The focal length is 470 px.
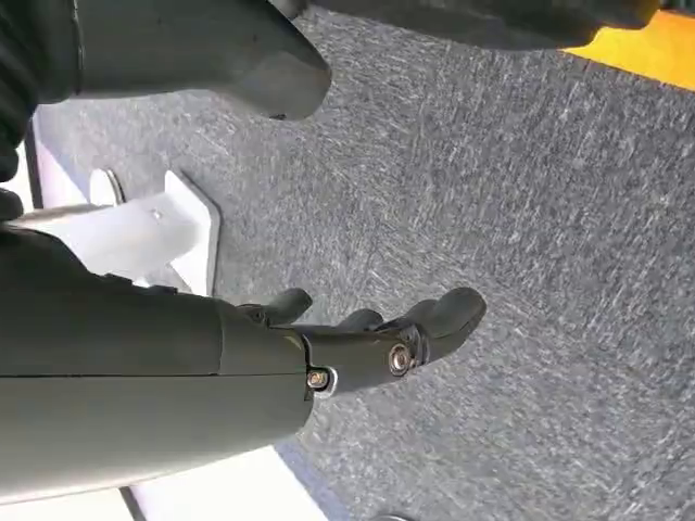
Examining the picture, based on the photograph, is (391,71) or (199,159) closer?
(391,71)

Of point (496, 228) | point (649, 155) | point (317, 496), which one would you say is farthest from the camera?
point (317, 496)

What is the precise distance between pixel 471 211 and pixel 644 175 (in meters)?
0.273

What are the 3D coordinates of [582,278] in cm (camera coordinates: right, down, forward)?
(35.0, 2.7, 69.0)

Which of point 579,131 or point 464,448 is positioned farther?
point 464,448

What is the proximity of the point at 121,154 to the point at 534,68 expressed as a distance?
187.1 cm

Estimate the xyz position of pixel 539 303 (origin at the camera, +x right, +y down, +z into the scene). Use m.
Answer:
(0.309, 0.069, 0.750)

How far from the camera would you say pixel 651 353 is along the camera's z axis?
0.639 m

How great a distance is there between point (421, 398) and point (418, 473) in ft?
0.647

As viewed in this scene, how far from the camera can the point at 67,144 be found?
2.648 metres

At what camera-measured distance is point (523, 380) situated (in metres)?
0.802

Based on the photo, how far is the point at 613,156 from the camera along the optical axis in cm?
62.5

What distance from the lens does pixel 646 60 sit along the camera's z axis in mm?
573

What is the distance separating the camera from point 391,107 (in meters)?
0.901

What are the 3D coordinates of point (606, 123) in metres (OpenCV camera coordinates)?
(0.349, -0.185, 0.623)

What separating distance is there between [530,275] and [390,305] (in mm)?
338

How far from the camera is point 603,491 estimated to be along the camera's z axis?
73.3 cm

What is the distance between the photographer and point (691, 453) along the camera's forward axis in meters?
0.626

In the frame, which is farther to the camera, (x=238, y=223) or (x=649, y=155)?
(x=238, y=223)

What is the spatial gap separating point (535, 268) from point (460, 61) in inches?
14.22

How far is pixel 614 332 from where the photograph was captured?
671mm

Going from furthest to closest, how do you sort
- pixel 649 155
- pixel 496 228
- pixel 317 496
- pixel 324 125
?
pixel 317 496 > pixel 324 125 > pixel 496 228 > pixel 649 155

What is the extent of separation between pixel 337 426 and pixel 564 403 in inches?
26.27
